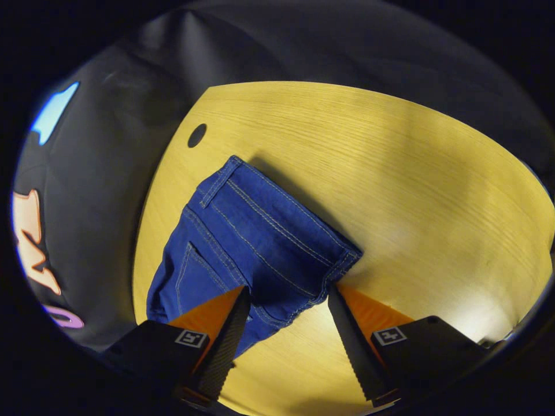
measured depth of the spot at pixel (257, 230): 15 cm
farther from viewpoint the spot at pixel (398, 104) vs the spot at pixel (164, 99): the spot at pixel (164, 99)
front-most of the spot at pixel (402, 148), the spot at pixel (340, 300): the spot at pixel (340, 300)
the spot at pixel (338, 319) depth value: 10 cm
